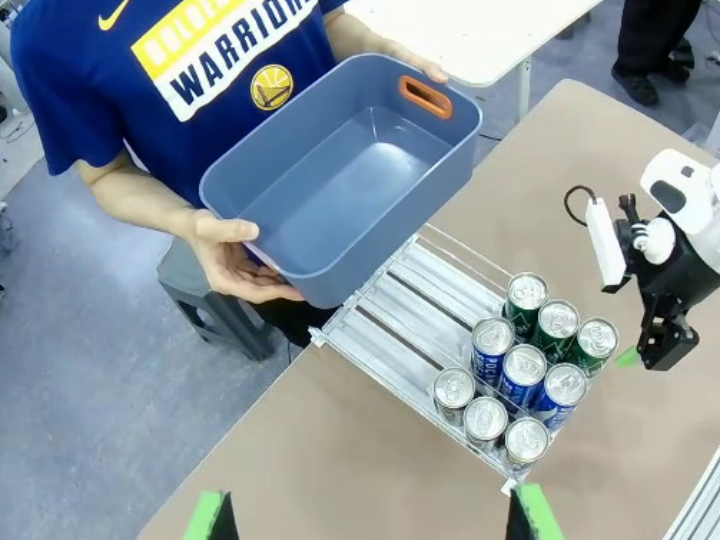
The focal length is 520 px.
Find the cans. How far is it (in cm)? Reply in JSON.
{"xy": [520, 378], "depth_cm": 58.0}
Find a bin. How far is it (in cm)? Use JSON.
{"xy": [342, 168], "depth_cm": 60.5}
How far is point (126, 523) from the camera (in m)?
1.631
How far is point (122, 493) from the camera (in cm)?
168.1
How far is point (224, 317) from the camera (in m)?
1.542
